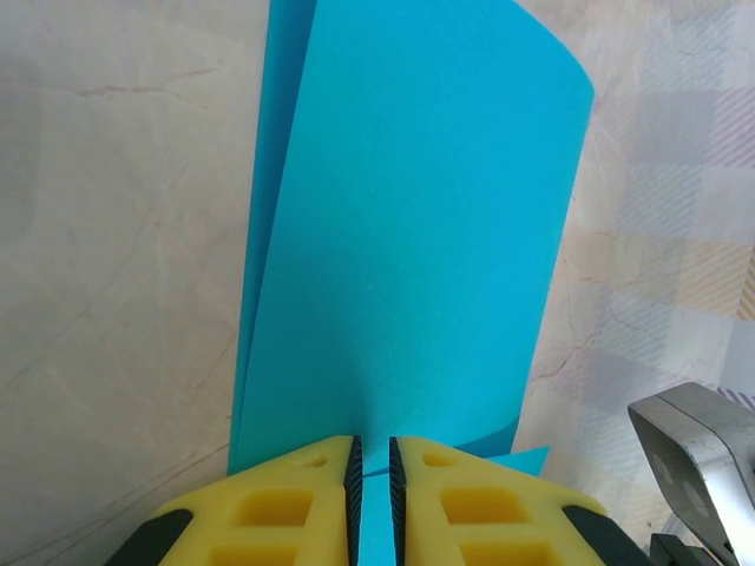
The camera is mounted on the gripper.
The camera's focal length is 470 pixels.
Forward gap along the gripper's axis between gripper tips and the thin teal-blue paper sheet located at x=433, y=150?
=> ~2.9 cm
Give the lateral move that would center the gripper on the thin teal-blue paper sheet located at x=433, y=150.
=> right: 1.2 cm
Where does the thin teal-blue paper sheet located at x=433, y=150 lie vertically with respect to the gripper's line of approach, according to the wrist camera?
=> up: 5.6 cm
